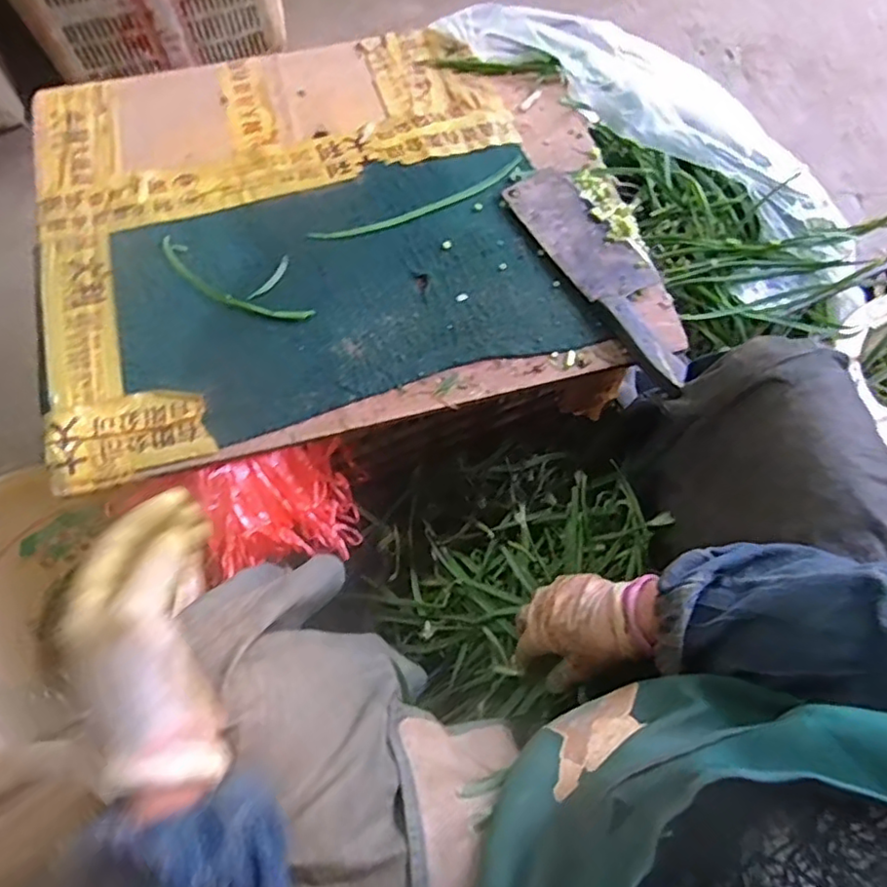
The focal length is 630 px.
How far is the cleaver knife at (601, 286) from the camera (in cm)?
62.1
